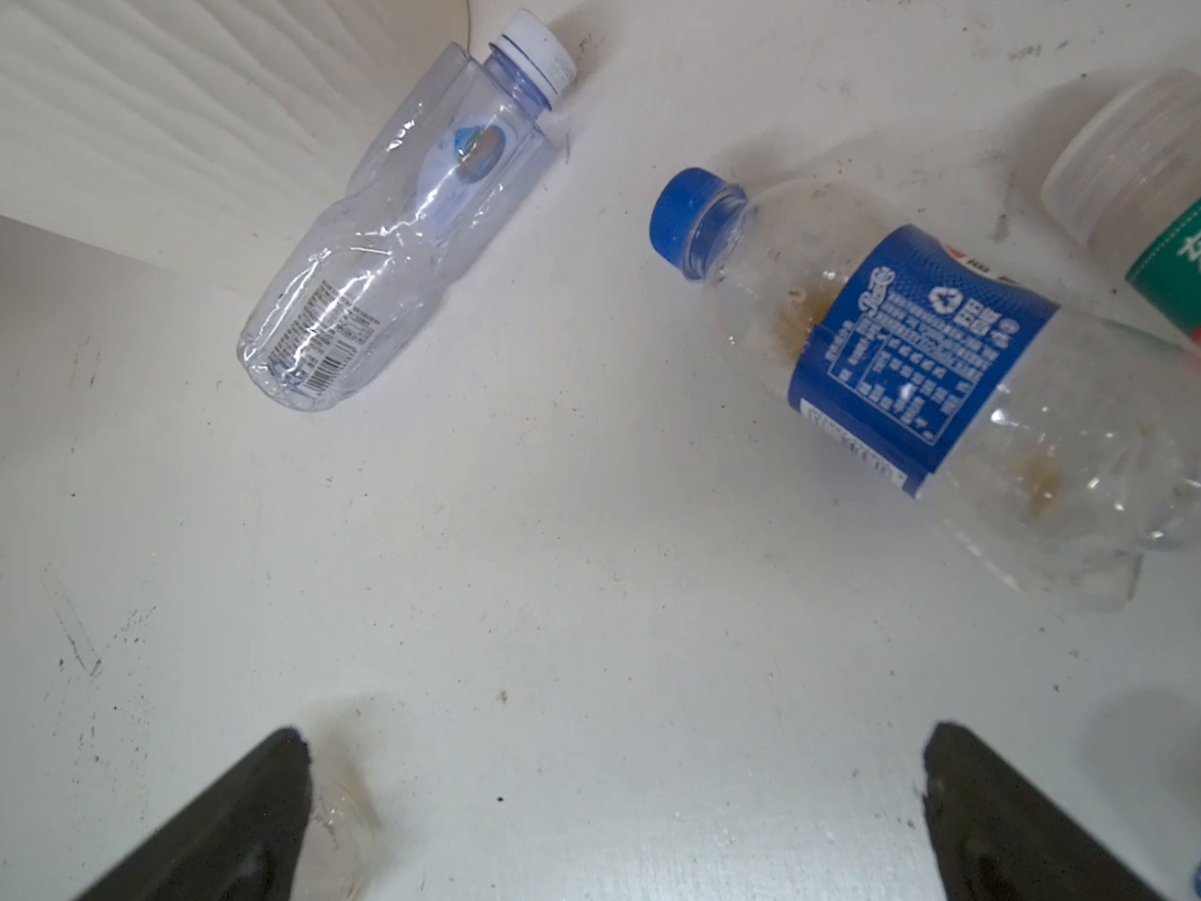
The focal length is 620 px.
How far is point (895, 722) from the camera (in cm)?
18.7
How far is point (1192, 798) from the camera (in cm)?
15.7
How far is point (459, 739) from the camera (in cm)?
24.3
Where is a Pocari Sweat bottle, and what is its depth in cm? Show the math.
Position in the image: (459, 156)
Opposite edges: (268, 393), (554, 36)
Span in the image = √((554 - 268)² + (393 - 36)²) = 457 px
Actual span ≈ 18.1 cm
Depth = focal length · actual span / span in the image = 620 · 18.1 / 457 = 24.6 cm
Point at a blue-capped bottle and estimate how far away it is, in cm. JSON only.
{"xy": [1023, 409], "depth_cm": 13.7}
